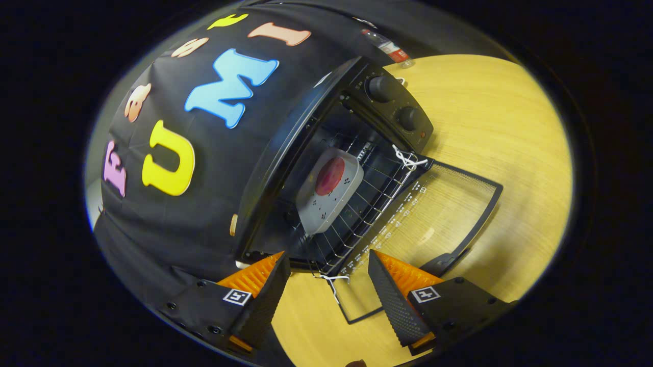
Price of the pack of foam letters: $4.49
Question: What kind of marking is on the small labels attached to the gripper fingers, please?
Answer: Black and white square markers

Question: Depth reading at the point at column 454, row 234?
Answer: 6 in.

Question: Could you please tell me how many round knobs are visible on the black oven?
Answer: There are two round knobs visible on the oven.

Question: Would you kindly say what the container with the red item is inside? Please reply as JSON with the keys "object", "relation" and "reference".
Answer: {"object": "container with the red item", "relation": "in", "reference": "black oven"}

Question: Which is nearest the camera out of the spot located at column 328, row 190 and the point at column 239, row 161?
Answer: The spot located at column 328, row 190.

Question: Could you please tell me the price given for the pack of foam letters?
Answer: $4.49

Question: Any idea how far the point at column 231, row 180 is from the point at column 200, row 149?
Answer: 8 in.

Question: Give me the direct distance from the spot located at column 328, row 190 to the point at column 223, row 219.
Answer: 22 in.

